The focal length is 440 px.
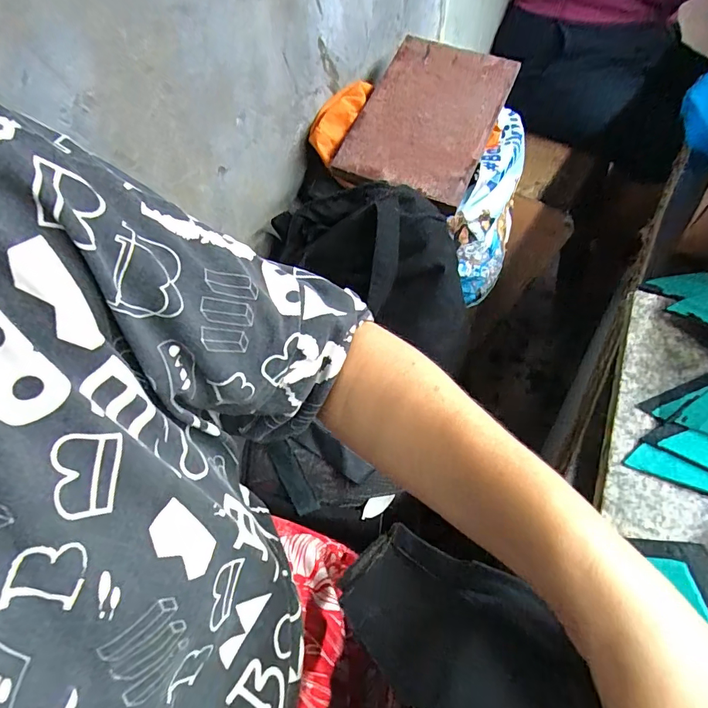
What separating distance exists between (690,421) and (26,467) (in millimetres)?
368

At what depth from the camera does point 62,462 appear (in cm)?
16.7

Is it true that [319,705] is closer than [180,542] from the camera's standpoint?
No

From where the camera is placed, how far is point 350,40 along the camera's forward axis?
0.70 meters

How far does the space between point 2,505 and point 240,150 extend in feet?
1.71

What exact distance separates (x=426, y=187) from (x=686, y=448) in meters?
0.42

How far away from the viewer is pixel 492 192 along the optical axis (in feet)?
1.97

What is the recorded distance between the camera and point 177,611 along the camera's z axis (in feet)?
0.65

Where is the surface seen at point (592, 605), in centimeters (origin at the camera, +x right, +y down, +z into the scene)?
(8.9, 9.3, 16.2)

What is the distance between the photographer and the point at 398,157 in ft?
1.93

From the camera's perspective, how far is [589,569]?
0.550 ft

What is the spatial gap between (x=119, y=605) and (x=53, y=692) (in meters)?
0.04

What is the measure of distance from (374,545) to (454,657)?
15.2 centimetres

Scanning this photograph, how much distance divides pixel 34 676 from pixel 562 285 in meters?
1.34

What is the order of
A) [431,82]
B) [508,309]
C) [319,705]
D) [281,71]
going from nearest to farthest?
[319,705], [281,71], [431,82], [508,309]

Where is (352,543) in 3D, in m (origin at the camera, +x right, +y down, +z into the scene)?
(-0.002, 0.199, 0.460)

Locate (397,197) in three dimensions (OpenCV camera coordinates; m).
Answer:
(0.052, -0.190, 0.532)

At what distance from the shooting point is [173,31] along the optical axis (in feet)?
1.44

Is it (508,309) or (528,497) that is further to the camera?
(508,309)

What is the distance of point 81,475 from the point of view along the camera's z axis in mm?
172

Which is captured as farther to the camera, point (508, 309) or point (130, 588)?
point (508, 309)

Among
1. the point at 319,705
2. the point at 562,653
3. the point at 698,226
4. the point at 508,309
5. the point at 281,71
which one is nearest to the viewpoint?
the point at 562,653

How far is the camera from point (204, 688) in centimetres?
24.2
